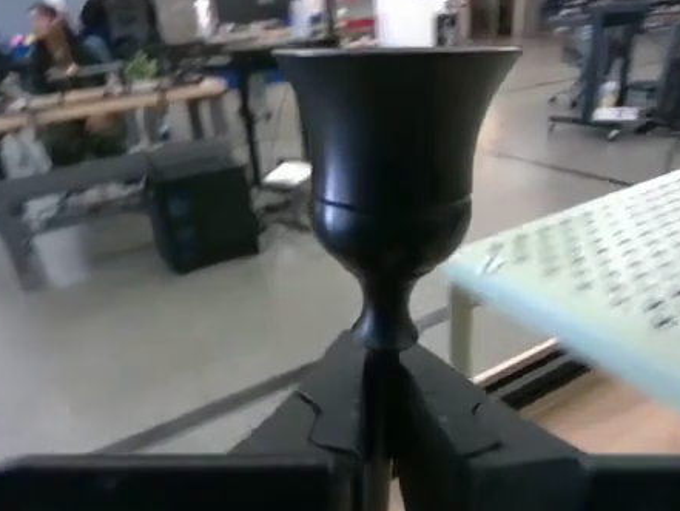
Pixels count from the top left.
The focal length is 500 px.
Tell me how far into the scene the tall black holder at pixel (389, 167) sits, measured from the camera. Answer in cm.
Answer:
That's 8.0 centimetres.
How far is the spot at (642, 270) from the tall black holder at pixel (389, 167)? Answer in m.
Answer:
Approximately 0.177 metres.
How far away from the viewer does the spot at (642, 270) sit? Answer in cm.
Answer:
21.0 centimetres or so.
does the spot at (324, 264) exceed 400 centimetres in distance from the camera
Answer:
No.
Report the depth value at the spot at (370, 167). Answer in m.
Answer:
Looks like 0.080 metres.
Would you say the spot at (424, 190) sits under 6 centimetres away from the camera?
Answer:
No.
